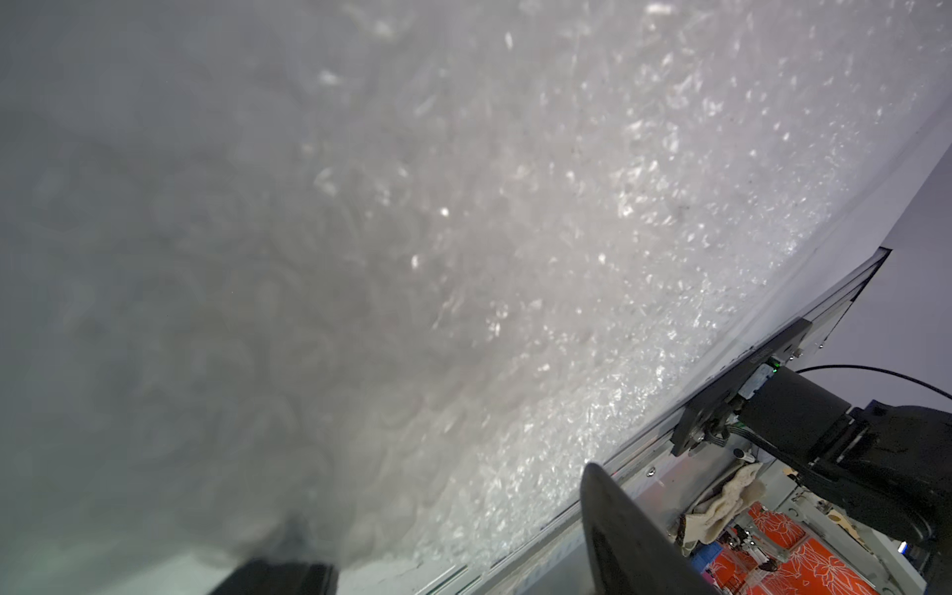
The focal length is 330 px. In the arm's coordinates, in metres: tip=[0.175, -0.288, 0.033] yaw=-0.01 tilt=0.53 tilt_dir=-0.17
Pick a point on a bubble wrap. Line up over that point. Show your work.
Bubble wrap: at (385, 240)
Where the gripper would land: (445, 435)
Offset right in the picture ≈ -0.012 m
Offset up in the picture ≈ 0.068 m
Picture right, in the arm's axes = (cos(yaw), sin(yaw)) = (cos(-0.01), sin(-0.01)) = (1.000, -0.010)
Picture up, in the arm's axes = (-sin(yaw), cos(yaw)) = (0.010, 1.000)
Move = offset right * picture right + offset up * picture up = -0.012 * (1.000, -0.010) + 0.068 * (0.010, 1.000) = (-0.011, 0.068) m
New position = tip + move = (0.175, -0.288) + (-0.011, 0.068) = (0.164, -0.220) m
Distance to move = sqrt((-0.011)^2 + 0.068^2) = 0.069 m
Lined up before the move (within 0.02 m)? 0.069 >= 0.02, so no
